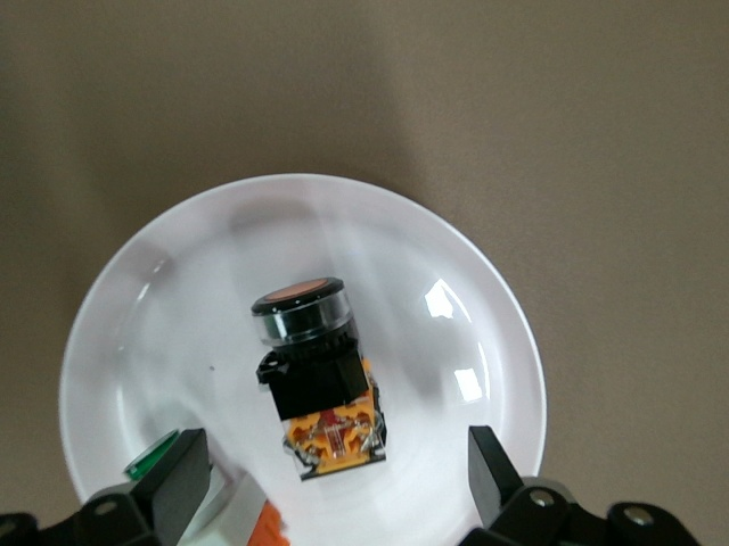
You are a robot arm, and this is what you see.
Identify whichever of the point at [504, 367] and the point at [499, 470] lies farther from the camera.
The point at [504, 367]
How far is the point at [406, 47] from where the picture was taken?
0.168 m
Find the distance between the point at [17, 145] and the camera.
0.173 m
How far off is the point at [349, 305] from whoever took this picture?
0.159 m
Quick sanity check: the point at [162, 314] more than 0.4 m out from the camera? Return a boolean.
False
